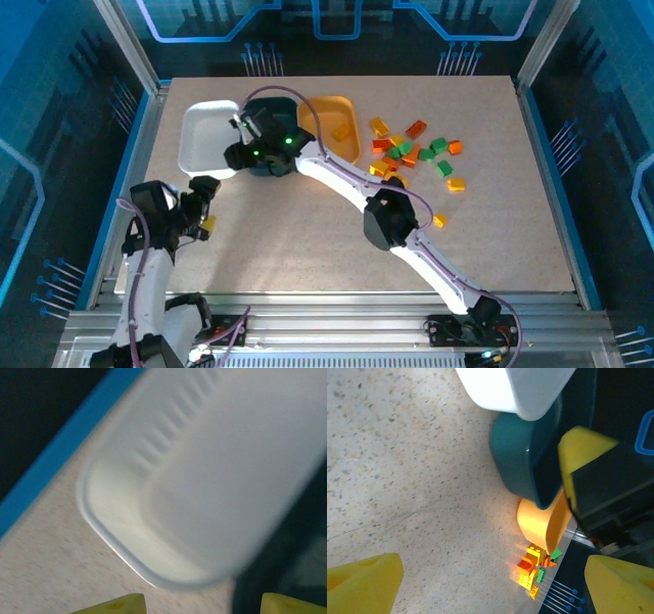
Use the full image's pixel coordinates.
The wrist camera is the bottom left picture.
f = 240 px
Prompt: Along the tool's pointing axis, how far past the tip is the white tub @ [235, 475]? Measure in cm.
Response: Roughly 14.3 centimetres ahead of the tips.

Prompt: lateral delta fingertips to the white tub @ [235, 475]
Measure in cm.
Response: 3.1 centimetres to the right to line up with the white tub @ [235, 475].

